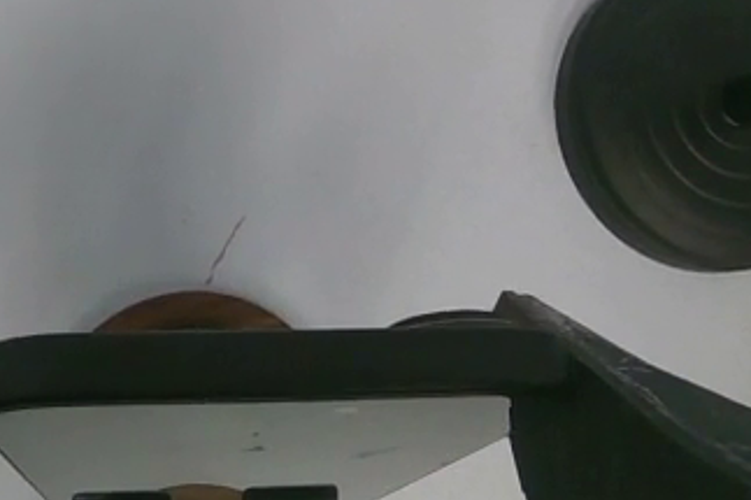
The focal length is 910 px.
1. If I wanted my jaws lined up with the phone at [242, 429], how far would I slide sideways? [millimetres] Count right as positive.
1
